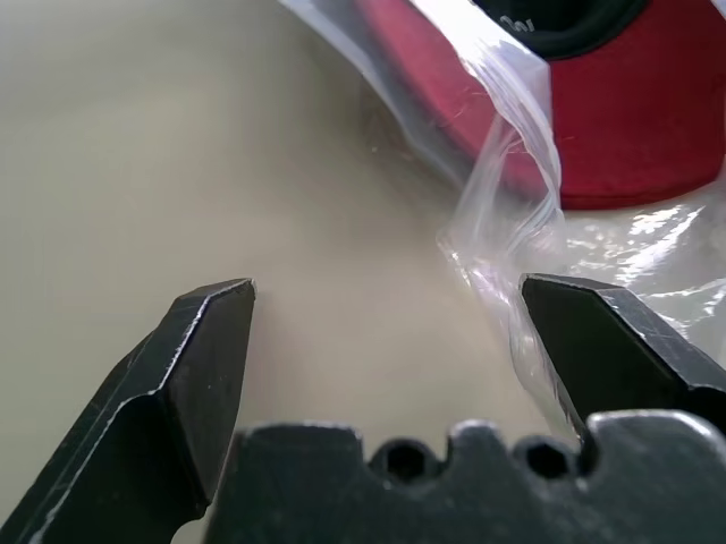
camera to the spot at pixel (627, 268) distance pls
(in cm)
That's 12.5 cm.

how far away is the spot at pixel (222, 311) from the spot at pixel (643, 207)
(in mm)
Roughly 132 mm in a straight line.

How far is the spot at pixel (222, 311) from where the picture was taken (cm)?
Roughly 8.2 cm.

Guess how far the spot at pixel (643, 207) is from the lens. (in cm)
Looks like 14.0 cm.

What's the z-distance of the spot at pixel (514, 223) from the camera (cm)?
11.6 cm from the camera.

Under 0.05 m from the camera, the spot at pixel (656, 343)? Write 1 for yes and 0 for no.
0

